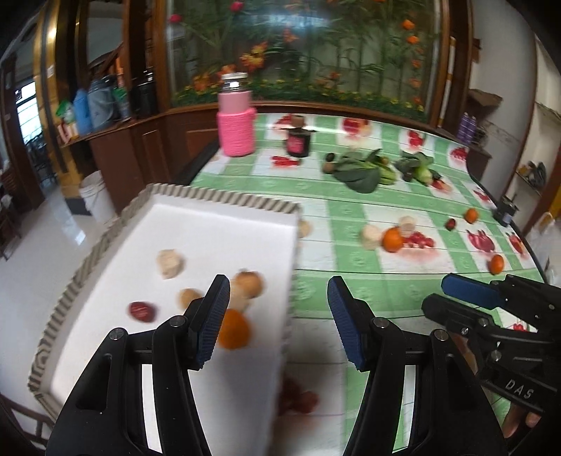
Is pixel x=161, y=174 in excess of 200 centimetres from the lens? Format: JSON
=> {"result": false}
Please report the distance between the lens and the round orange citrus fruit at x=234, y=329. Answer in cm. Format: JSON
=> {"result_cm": 15.4}
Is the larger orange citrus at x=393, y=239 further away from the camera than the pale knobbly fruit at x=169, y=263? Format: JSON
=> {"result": true}
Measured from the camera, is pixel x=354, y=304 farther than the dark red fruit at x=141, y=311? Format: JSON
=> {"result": false}
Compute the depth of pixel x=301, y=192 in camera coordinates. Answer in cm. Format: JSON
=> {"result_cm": 35.5}
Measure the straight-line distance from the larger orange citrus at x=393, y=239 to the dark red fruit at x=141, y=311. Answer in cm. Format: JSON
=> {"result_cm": 29.3}
